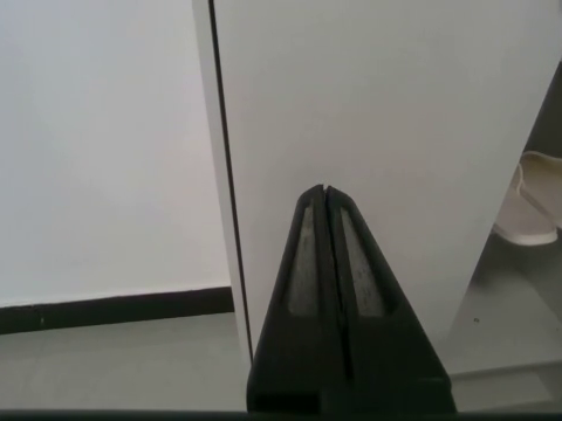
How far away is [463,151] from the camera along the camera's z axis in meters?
0.280

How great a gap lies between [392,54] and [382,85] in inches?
0.75

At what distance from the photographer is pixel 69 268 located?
2.177 feet

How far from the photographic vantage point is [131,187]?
0.585 meters

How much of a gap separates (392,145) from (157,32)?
1.126ft

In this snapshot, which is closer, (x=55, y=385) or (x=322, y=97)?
(x=322, y=97)

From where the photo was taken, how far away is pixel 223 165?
0.250 meters

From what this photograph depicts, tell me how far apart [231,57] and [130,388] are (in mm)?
627

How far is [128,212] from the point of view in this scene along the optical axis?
2.000ft

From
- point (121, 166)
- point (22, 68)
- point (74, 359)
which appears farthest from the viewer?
point (74, 359)

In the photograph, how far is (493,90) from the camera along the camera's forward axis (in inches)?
9.96

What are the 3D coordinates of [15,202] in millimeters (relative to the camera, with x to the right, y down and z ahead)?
(-393, -11, 581)

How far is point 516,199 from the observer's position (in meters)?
0.460

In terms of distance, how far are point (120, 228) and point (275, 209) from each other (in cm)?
42.9

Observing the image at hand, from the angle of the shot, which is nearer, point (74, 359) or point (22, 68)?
point (22, 68)

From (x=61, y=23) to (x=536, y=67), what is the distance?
1.582 ft

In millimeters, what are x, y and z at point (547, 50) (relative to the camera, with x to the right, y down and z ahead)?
(171, -103, 241)

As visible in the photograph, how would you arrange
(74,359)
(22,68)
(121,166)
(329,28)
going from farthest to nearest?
(74,359) > (121,166) > (22,68) > (329,28)

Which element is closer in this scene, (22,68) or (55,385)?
(22,68)

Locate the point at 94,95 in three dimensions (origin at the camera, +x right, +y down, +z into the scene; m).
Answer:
(-0.238, -0.148, 0.500)

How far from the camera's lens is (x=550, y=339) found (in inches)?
21.81

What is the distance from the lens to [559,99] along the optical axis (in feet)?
1.782

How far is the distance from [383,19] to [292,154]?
0.316 ft
